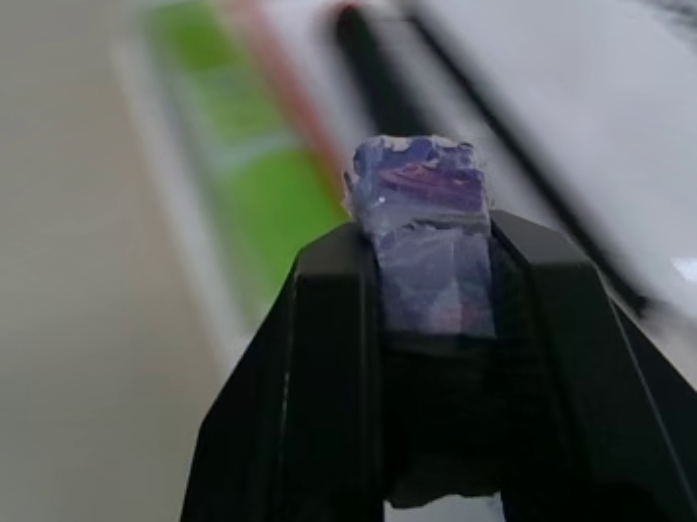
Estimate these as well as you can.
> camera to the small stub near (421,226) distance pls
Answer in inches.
3.3 inches
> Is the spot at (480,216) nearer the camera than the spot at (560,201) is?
yes
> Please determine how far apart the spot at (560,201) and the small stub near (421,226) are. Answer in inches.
5.5 inches
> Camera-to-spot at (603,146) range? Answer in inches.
8.3 inches
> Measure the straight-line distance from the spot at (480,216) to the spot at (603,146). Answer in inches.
5.5 inches
